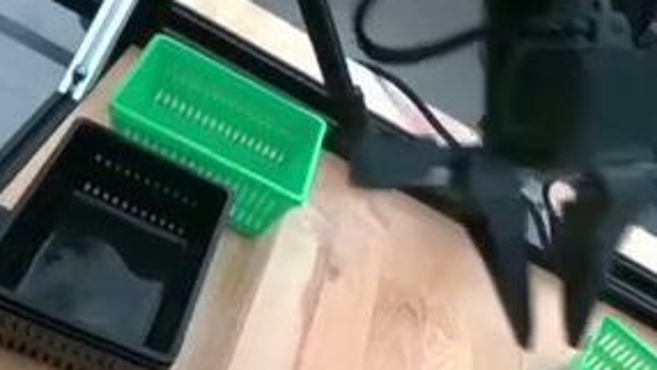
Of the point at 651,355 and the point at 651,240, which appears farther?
the point at 651,240

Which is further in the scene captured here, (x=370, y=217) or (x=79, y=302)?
(x=370, y=217)

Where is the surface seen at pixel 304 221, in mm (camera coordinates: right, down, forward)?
(-20, 31, 607)

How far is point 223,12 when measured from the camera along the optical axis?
76.0 centimetres

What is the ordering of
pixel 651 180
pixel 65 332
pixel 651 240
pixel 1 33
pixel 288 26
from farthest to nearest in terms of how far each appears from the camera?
pixel 1 33, pixel 651 240, pixel 288 26, pixel 65 332, pixel 651 180

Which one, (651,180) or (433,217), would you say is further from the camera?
(433,217)

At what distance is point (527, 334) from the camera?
0.340 m

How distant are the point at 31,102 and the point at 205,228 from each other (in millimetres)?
1433

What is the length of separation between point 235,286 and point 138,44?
23.9 centimetres

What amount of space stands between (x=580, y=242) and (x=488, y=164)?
0.061 metres

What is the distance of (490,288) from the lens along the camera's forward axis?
0.662 meters

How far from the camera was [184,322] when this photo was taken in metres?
0.400

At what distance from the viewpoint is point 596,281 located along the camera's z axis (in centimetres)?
33.3

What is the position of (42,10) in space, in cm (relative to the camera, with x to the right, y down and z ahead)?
(-75.8, -45.6, 202.9)

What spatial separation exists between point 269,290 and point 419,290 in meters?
0.142

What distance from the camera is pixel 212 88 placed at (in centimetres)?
59.4

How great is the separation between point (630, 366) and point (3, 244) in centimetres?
50.3

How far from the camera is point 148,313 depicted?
46.6 cm

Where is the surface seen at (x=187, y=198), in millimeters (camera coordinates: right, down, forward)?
(-94, 10, 498)

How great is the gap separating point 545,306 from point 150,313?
0.383 metres

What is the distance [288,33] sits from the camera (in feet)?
2.592

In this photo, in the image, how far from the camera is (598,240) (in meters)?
0.328

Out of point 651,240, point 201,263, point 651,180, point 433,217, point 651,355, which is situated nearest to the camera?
point 651,180
